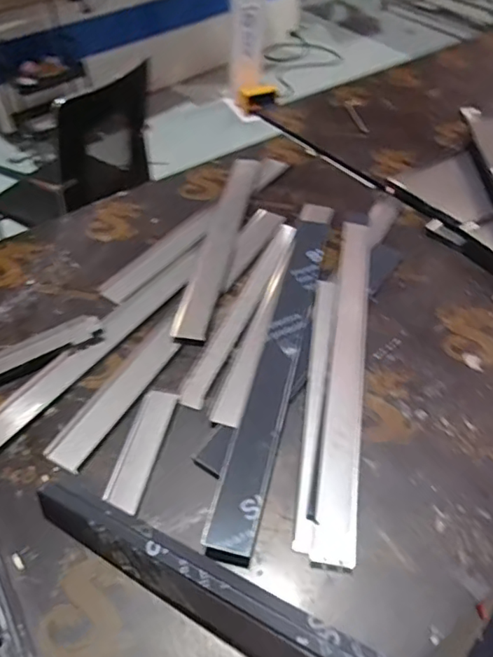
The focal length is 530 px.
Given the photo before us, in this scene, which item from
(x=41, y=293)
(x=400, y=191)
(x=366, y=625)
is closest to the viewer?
(x=366, y=625)

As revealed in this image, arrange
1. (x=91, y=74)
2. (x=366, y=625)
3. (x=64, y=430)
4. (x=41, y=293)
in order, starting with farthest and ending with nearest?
(x=91, y=74), (x=41, y=293), (x=64, y=430), (x=366, y=625)

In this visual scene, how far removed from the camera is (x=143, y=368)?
39.83 inches

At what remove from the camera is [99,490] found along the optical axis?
2.765 feet

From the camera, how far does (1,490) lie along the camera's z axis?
84.3 cm

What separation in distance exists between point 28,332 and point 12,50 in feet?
6.070

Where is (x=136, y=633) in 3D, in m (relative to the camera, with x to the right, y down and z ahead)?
(-0.149, 0.415, 0.717)

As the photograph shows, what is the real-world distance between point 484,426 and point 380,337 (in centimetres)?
25.2

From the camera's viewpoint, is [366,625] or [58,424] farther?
[58,424]

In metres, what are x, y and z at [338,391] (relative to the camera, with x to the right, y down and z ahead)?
(0.164, 0.113, 0.939)

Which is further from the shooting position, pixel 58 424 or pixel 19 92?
pixel 19 92

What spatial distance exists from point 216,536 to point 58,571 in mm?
236

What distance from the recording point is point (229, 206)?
1.276m

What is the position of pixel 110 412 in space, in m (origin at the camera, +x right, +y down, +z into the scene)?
(-0.244, 0.151, 0.951)

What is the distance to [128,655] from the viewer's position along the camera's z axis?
699 millimetres

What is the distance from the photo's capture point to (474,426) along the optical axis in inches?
35.61

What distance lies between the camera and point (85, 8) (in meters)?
2.453

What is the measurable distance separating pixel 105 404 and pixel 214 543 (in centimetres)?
33.7

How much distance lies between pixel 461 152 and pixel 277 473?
44.21 inches

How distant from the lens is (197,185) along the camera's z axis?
1.415 meters

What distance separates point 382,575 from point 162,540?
313 millimetres

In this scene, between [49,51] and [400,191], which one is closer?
[400,191]

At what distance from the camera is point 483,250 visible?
3.753 ft
